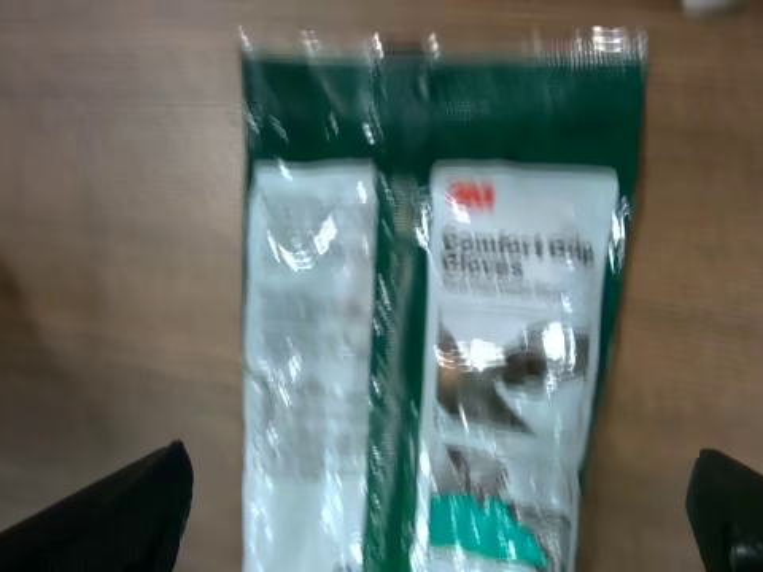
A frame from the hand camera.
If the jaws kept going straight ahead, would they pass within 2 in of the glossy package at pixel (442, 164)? Yes
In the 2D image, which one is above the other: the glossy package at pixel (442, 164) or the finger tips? The glossy package at pixel (442, 164)
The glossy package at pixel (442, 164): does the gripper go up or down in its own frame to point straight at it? Up
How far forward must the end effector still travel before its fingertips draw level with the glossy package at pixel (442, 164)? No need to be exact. Around 11 cm
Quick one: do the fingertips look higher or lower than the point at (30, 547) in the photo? Higher
